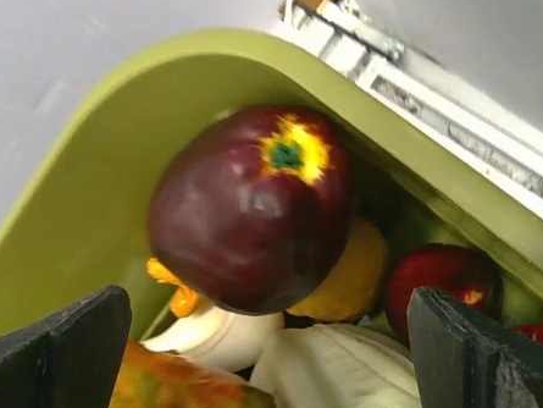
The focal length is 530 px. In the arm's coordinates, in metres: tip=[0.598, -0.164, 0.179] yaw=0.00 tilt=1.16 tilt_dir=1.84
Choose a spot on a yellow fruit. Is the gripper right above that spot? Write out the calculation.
Yellow fruit: at (341, 299)
Going straight down, the gripper lands at: (388, 312)
Gap right in the image ~ -0.015 m
Gap up in the image ~ 0.005 m
Image right, in the arm's axes = (cos(yaw), sin(yaw)) = (cos(0.00), sin(0.00)) = (1.000, 0.000)
Image up, in the arm's axes = (-sin(yaw), cos(yaw)) = (0.000, 1.000)
Move = gap right * image right + gap up * image up = -0.015 * (1.000, 0.000) + 0.005 * (0.000, 1.000) = (-0.015, 0.005) m
New position = tip + move = (0.598, -0.164) + (-0.015, 0.005) = (0.583, -0.159) m
Length of the move = sqrt((-0.015)**2 + 0.005**2) = 0.016 m
Lined up (within 0.02 m)? 0.016 < 0.02, so yes
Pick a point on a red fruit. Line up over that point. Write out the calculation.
Red fruit: at (251, 208)
Going straight down, the gripper lands at: (388, 312)
Gap right in the image ~ -0.009 m
Gap up in the image ~ 0.028 m
Image right, in the arm's axes = (cos(yaw), sin(yaw)) = (cos(0.00), sin(0.00)) = (1.000, 0.000)
Image up, in the arm's axes = (-sin(yaw), cos(yaw)) = (0.000, 1.000)
Move = gap right * image right + gap up * image up = -0.009 * (1.000, 0.000) + 0.028 * (0.000, 1.000) = (-0.009, 0.028) m
New position = tip + move = (0.598, -0.164) + (-0.009, 0.028) = (0.589, -0.136) m
Length of the move = sqrt((-0.009)**2 + 0.028**2) = 0.029 m
Lined up already (within 0.02 m)? 0.029 >= 0.02, so no
